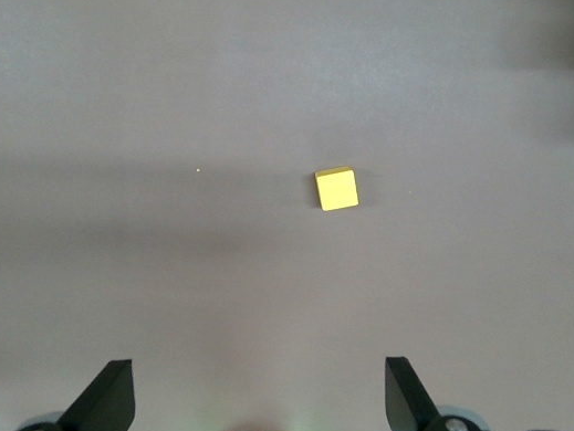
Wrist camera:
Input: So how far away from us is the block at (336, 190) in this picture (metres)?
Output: Approx. 0.578 m.
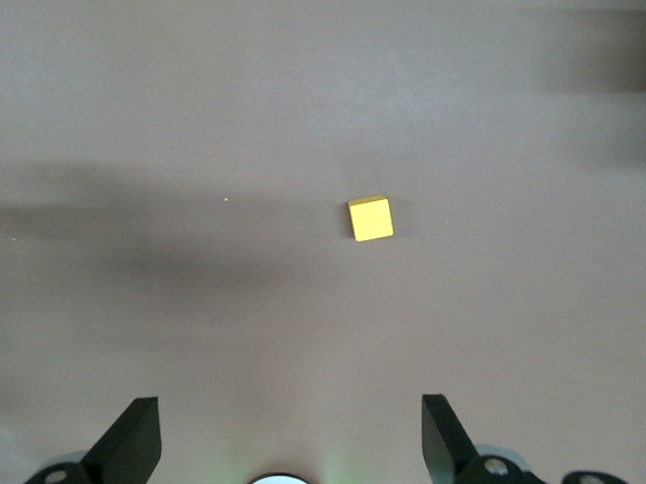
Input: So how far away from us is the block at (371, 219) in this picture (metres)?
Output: Approx. 0.577 m.
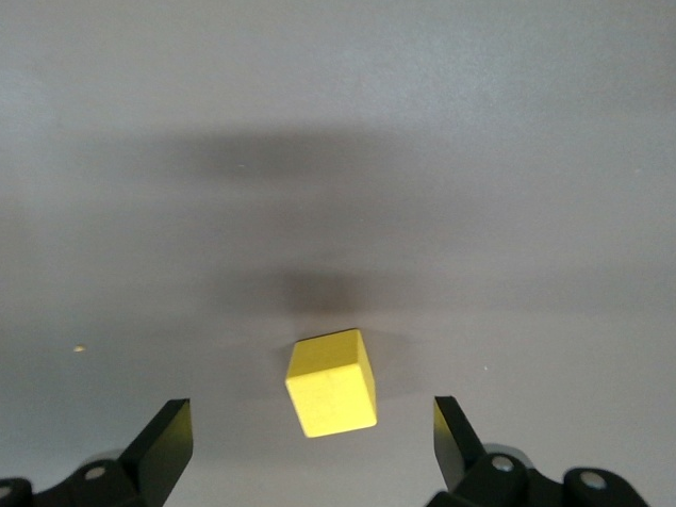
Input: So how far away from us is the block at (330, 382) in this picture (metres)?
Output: Approx. 0.261 m.
